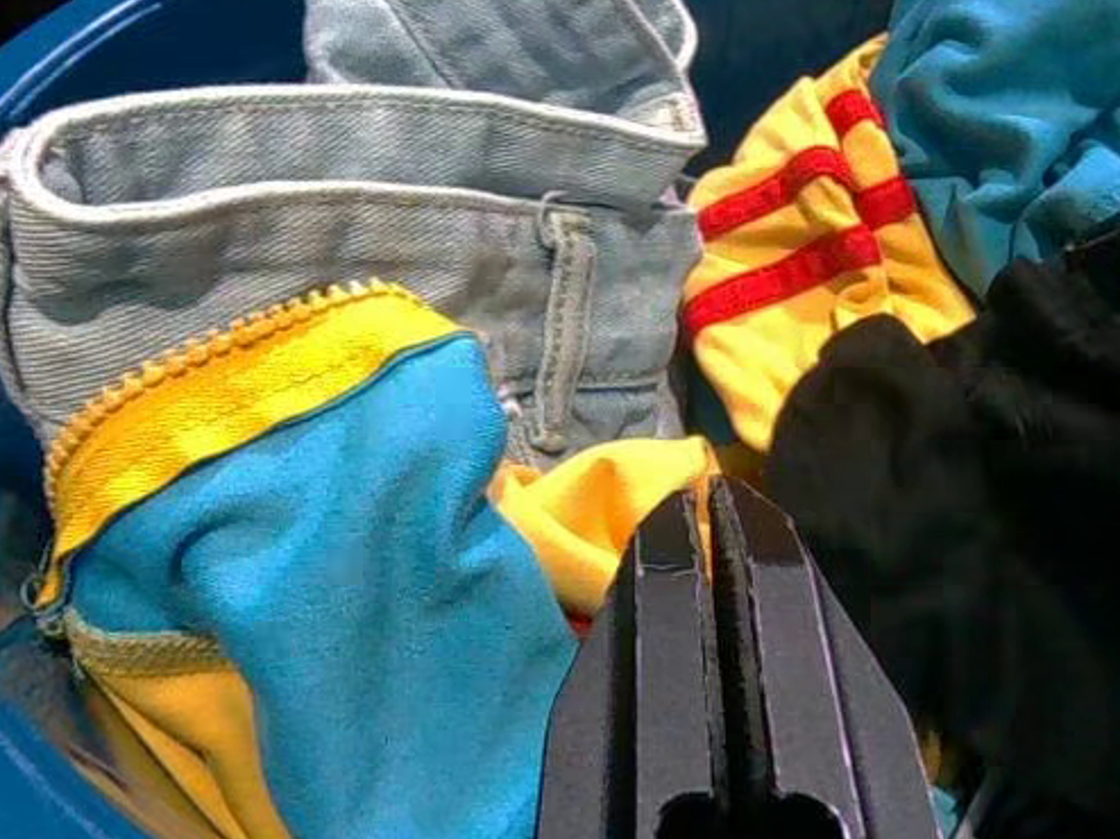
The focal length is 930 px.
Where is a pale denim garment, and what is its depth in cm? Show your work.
Location: (493, 132)
Edge pixels: (7, 137), (678, 168)
Size in pixels = sqrt((678 - 7)^2 + (168 - 137)^2) = 672 px
Physical size ≈ 12.8 cm
Depth = focal length * physical size / size in pixels = 930 * 12.8 / 672 = 17.7 cm
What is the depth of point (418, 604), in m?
0.141
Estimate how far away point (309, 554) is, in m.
0.137
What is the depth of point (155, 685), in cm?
14.9
